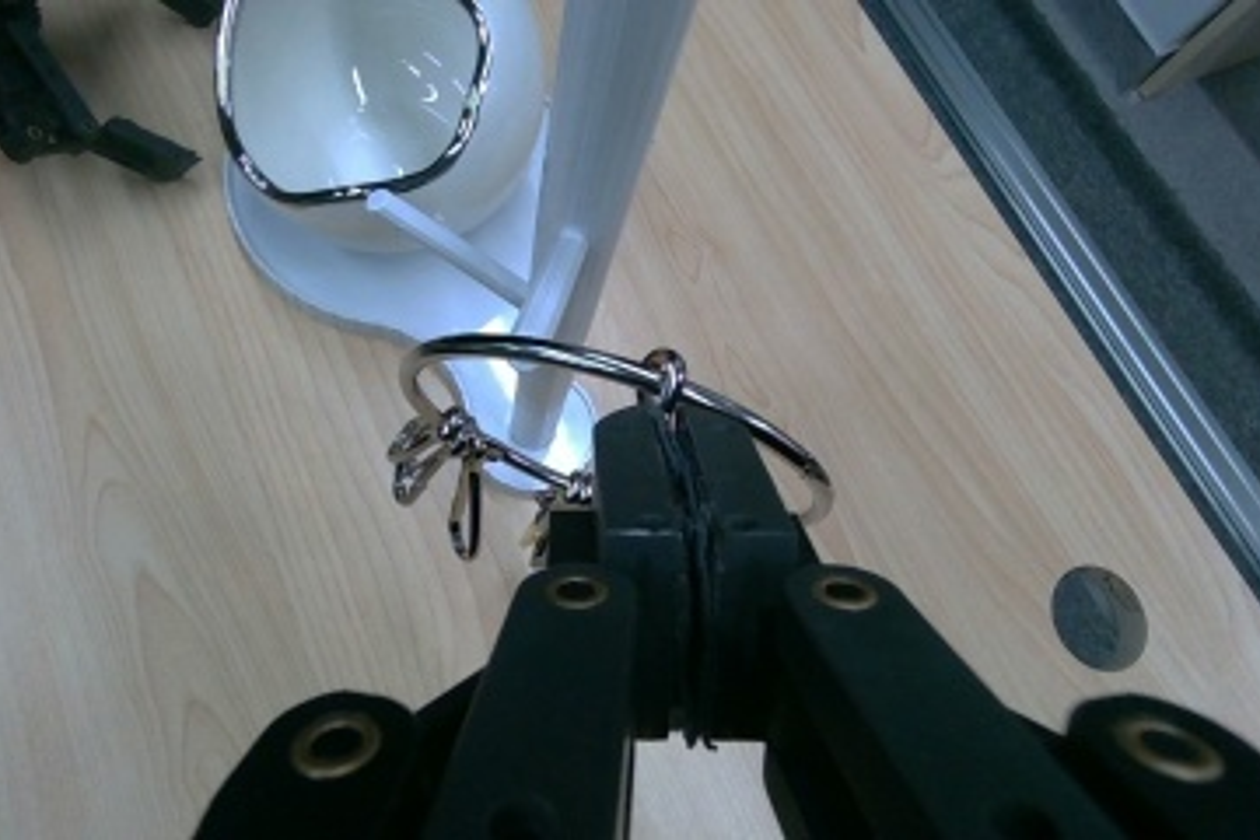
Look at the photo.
Query: Check whether the small grey disc measures more than 3.9 cm from side to side. Return a boolean.
Result: True
Query: Which is farther away in this picture, the small grey disc or the post?
Result: The small grey disc.
Query: Give an estimate of the distance between the small grey disc at [1097, 617] and the post at [600, 159]. No need to be exact.
Result: 36 cm.
